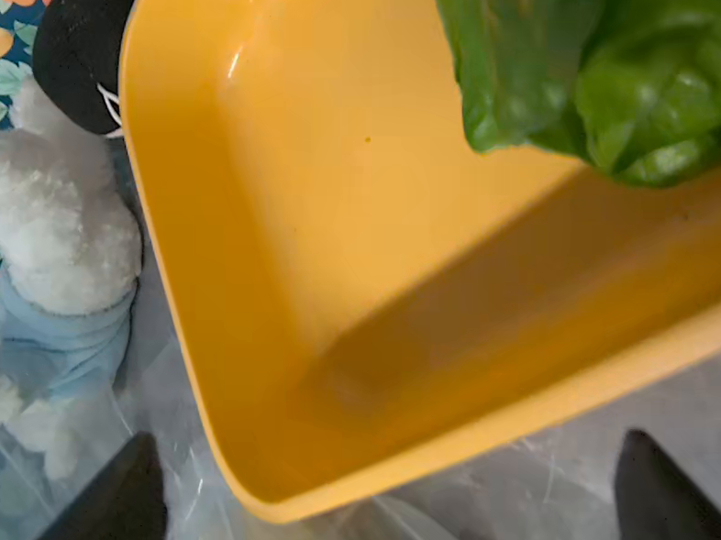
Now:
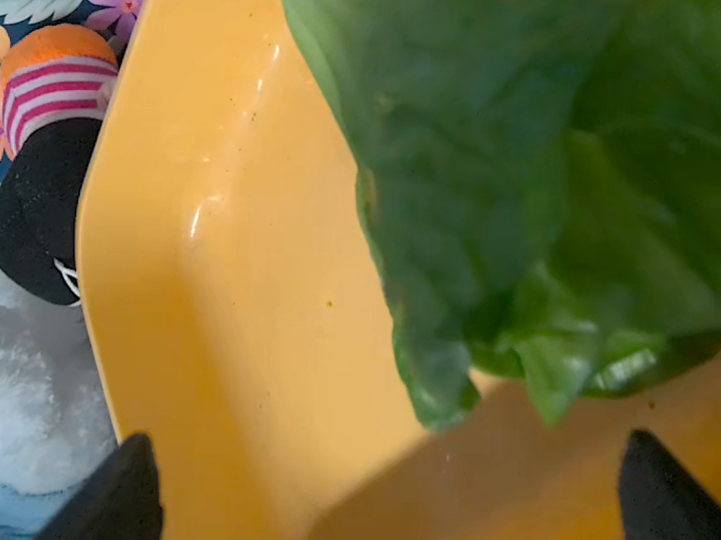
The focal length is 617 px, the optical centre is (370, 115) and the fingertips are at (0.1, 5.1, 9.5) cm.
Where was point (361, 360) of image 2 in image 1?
[394, 188]
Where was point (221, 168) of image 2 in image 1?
[264, 12]
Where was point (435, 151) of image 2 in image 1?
out of view
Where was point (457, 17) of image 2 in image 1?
out of view
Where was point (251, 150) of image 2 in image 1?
out of view
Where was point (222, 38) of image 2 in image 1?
out of view
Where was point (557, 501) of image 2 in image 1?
[578, 304]
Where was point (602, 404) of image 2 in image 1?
[641, 197]
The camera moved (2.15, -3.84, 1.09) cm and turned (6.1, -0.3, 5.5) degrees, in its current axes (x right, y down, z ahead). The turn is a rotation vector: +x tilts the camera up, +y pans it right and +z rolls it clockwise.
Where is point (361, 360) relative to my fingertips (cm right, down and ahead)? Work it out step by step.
Match in image 1: (394, 188)
Lens distortion: small, but non-square pixels can throw off triangulation
Depth by eye ≈ 27.7 cm
Right of the camera ≈ -0.4 cm
Down from the camera ≈ 10.3 cm
From the fingertips = (right, down, depth) - fingertips = (-0.4, 10.3, 27.7) - (0.1, 5.1, 9.5) = (-0.5, 5.2, 18.2) cm
Between the fingers? no
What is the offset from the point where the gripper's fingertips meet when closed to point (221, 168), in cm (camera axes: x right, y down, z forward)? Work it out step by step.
Match in image 1: (264, 12)
Lens distortion: small, but non-square pixels can throw off triangulation
Depth by eye ≈ 33.7 cm
Right of the camera ≈ -8.1 cm
Down from the camera ≈ 2.7 cm
From the fingertips = (right, down, depth) - fingertips = (-8.1, 2.7, 33.7) - (0.1, 5.1, 9.5) = (-8.2, -2.4, 24.2) cm
Between the fingers? no
